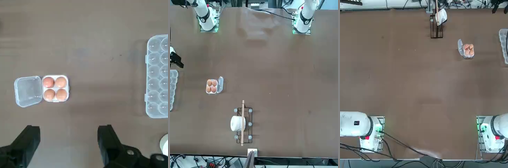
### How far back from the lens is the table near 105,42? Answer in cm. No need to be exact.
Approximately 52 cm

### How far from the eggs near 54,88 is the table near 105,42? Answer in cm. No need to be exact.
Approximately 26 cm

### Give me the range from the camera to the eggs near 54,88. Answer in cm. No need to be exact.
Approximately 52 cm

